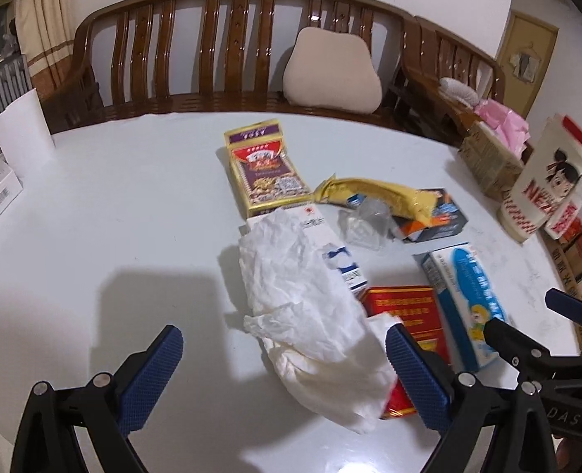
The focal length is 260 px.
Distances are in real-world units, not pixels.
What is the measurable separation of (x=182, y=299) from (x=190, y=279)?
1.7 cm

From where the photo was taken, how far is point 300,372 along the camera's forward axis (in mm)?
122

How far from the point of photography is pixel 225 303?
0.168 metres

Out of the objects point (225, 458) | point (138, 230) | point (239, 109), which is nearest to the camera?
point (225, 458)

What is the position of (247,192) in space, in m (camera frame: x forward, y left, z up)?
(0.214, 0.037, 0.038)

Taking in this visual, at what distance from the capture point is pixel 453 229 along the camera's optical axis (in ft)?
0.744

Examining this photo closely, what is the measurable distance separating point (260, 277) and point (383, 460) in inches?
5.73

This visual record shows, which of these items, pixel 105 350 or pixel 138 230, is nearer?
pixel 105 350

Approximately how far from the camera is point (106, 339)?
0.134 metres

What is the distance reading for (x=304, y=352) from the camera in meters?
0.119

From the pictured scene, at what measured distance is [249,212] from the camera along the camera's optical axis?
0.204 meters

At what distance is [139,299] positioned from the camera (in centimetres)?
15.9

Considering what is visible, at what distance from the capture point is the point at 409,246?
22.2cm

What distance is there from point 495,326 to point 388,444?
0.333 ft

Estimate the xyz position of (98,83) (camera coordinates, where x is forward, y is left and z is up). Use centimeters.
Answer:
(85.4, 98.8, 83.3)

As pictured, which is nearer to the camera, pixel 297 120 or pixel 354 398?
pixel 354 398

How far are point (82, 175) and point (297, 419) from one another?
35.3cm

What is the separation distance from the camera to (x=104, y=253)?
0.580ft

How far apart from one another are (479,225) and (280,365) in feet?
0.980

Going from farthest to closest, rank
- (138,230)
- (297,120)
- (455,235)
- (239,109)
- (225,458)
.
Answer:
(239,109) > (297,120) > (455,235) > (138,230) > (225,458)

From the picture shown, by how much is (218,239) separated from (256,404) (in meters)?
0.129

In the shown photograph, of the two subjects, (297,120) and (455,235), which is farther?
(297,120)

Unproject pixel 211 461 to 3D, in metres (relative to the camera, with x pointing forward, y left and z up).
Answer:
(0.099, 0.046, -0.131)
